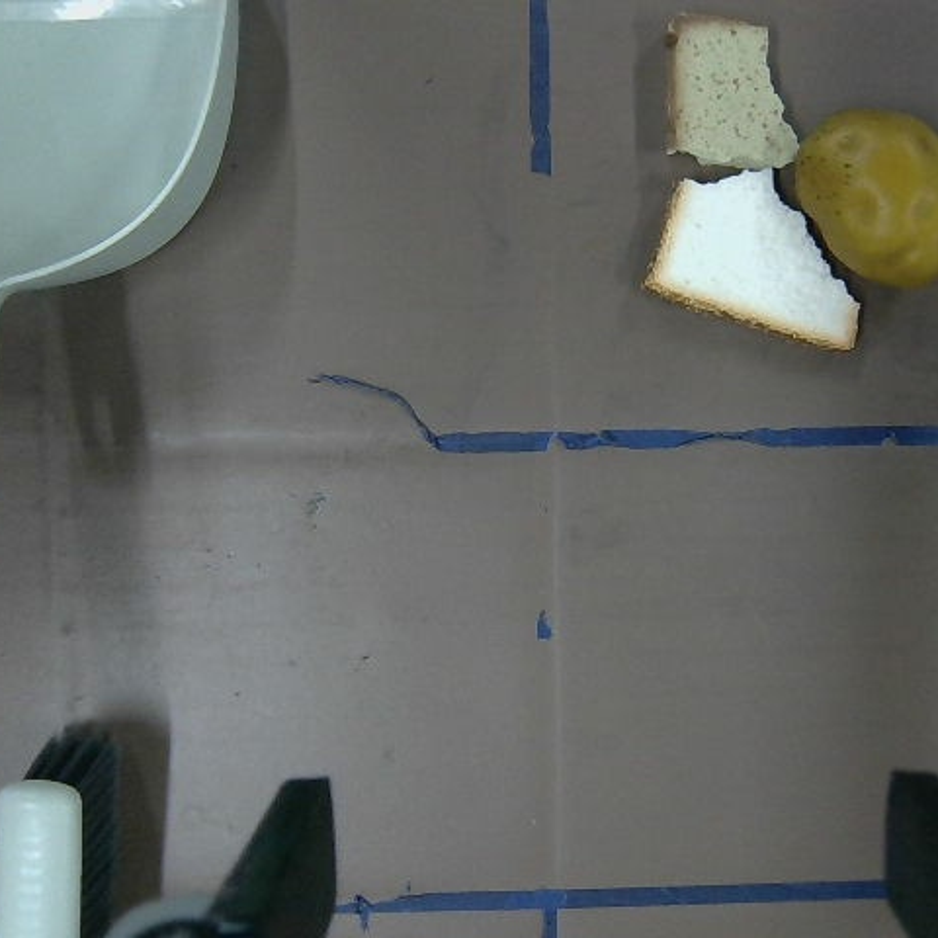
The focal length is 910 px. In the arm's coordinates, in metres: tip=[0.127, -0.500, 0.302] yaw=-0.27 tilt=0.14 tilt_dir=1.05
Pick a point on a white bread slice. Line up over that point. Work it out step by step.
White bread slice: pixel (741, 258)
Spot straight below the gripper: (546, 595)
Error right in the picture ≈ 0.099 m
Error up in the picture ≈ 0.166 m
Picture right, in the arm's axes = (cos(yaw), sin(yaw)) = (cos(-0.27), sin(-0.27)) = (0.964, -0.267)
Picture up, in the arm's axes = (-sin(yaw), cos(yaw)) = (0.267, 0.964)
Move = error right × picture right + error up × picture up = 0.099 × (0.964, -0.267) + 0.166 × (0.267, 0.964) = (0.140, 0.134) m
Target = tip + move = (0.127, -0.500) + (0.140, 0.134) = (0.267, -0.366) m
Length of the move = √(0.140² + 0.134²) = 0.194 m
Lined up to begin with (within 0.02 m)? 0.194 ≥ 0.02, so no
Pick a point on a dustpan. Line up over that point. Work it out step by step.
Dustpan: pixel (69, 118)
Spot straight below the gripper: (546, 595)
Error right in the picture ≈ -0.231 m
Error up in the picture ≈ 0.243 m
Picture right, in the arm's axes = (cos(yaw), sin(yaw)) = (cos(-0.27), sin(-0.27)) = (0.964, -0.267)
Picture up, in the arm's axes = (-sin(yaw), cos(yaw)) = (0.267, 0.964)
Move = error right × picture right + error up × picture up = -0.231 × (0.964, -0.267) + 0.243 × (0.267, 0.964) = (-0.158, 0.296) m
Target = tip + move = (0.127, -0.500) + (-0.158, 0.296) = (-0.031, -0.204) m
Length of the move = √((-0.158)² + 0.296²) = 0.336 m
Lined up to begin with (within 0.02 m)? 0.336 ≥ 0.02, so no
